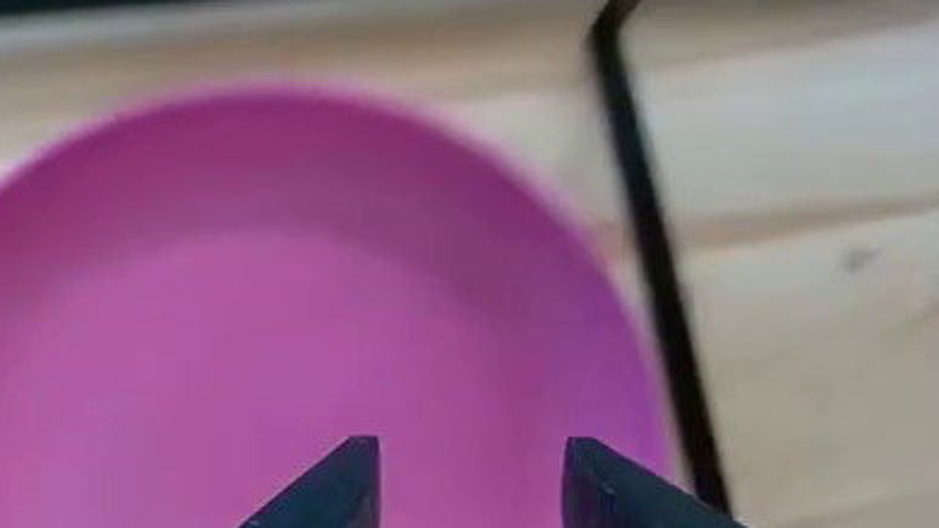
Prompt: The gripper tips — how far from the pink plate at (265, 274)?
A. 24.8 cm
B. 6.2 cm
C. 3.1 cm
D. 12.4 cm
Response: D. 12.4 cm

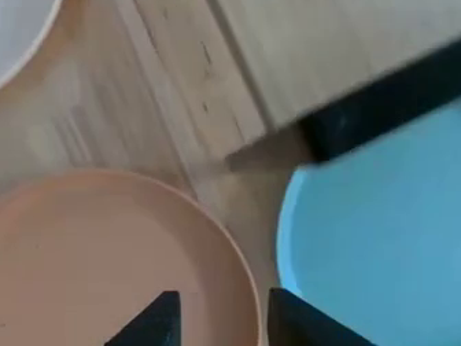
Prompt: The gripper tips — how far from the tan plate at (95, 239)?
A. 12.2 cm
B. 8.5 cm
C. 17.5 cm
D. 5.9 cm
Response: C. 17.5 cm

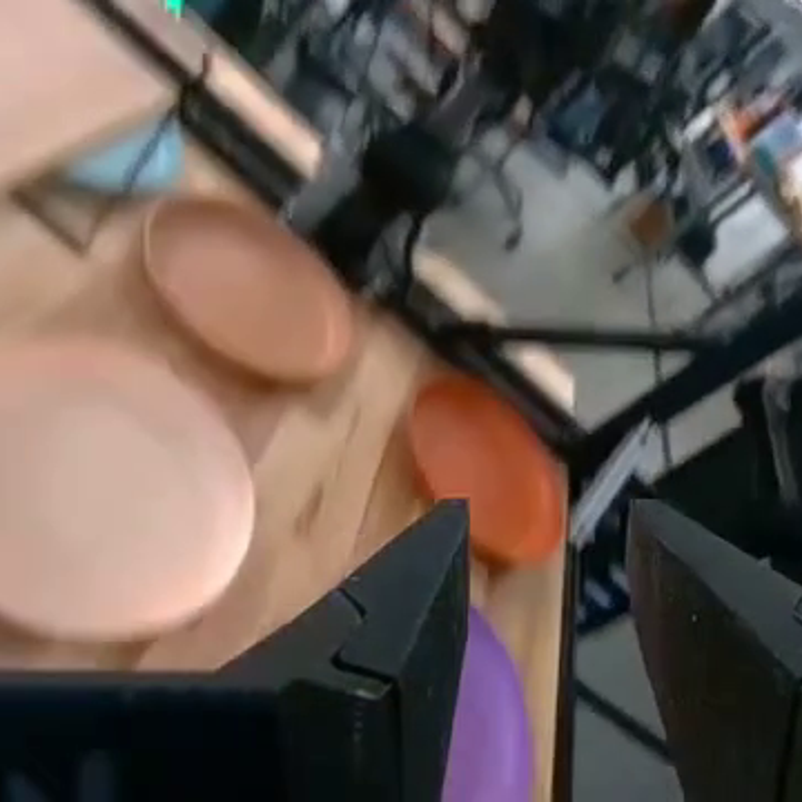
Prompt: The gripper tips — how far from the round terracotta plate at (74, 475)?
A. 38.9 cm
B. 56.3 cm
Response: A. 38.9 cm

